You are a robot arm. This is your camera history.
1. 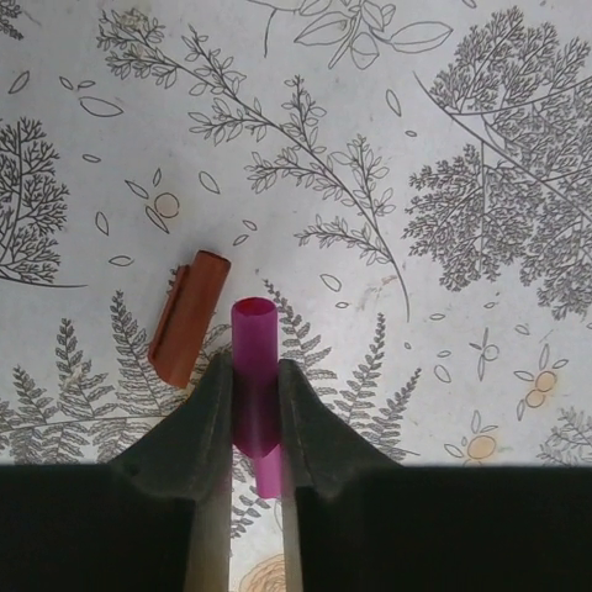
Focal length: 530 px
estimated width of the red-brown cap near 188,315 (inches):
0.6
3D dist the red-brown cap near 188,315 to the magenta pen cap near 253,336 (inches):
1.6
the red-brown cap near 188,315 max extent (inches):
1.7
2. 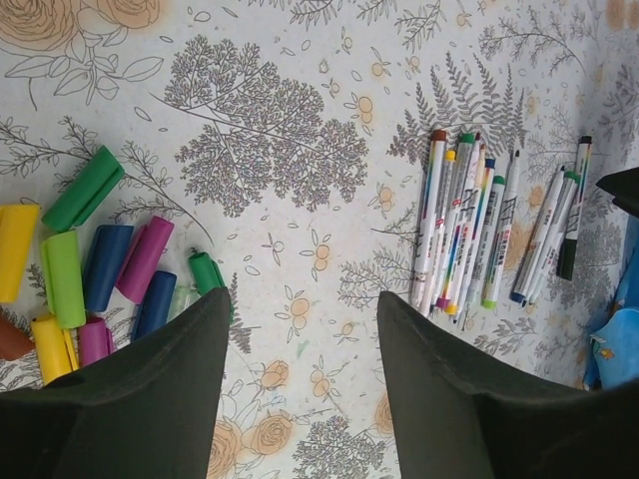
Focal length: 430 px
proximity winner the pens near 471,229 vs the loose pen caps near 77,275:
loose pen caps
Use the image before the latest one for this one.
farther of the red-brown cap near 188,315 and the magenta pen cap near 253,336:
red-brown cap
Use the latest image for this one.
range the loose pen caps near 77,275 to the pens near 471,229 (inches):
10.5
